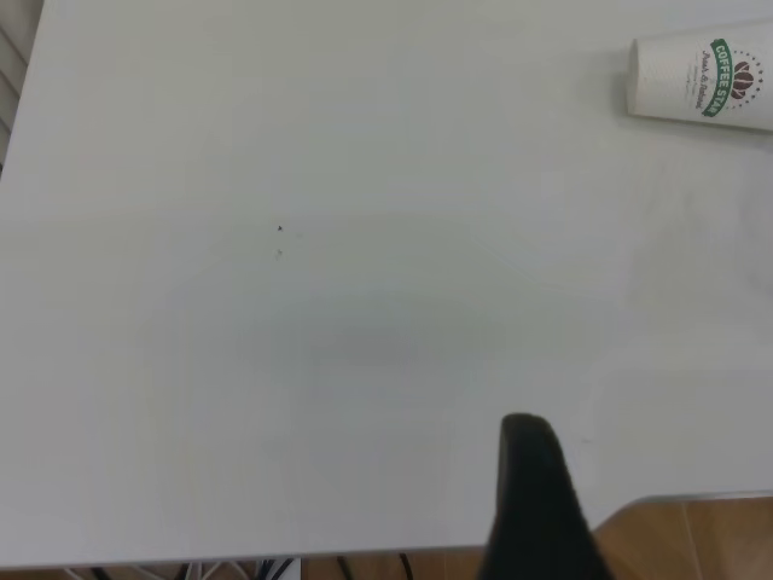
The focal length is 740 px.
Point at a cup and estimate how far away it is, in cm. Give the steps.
Location: (707, 82)
Edges: (699, 30), (699, 123)
Size in pixels = 123 - 30 = 93 px
True size: about 6.7 cm
Depth = focal length * true size / size in pixels = 740 * 6.7 / 93 = 53.3 cm
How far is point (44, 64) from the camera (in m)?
0.625
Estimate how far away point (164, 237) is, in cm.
55.0
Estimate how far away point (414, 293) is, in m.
0.529
